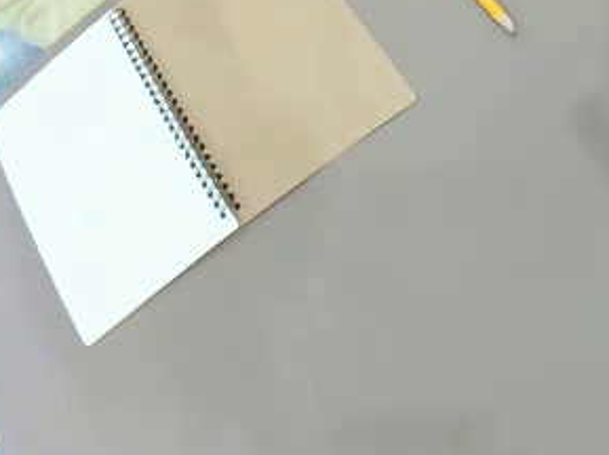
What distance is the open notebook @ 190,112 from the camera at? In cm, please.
52.4 cm
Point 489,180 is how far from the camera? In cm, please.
45.2 cm
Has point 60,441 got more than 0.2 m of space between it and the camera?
yes
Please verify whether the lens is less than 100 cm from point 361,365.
yes
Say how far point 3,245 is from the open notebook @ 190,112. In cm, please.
18.2 cm
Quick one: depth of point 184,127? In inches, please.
20.5 in
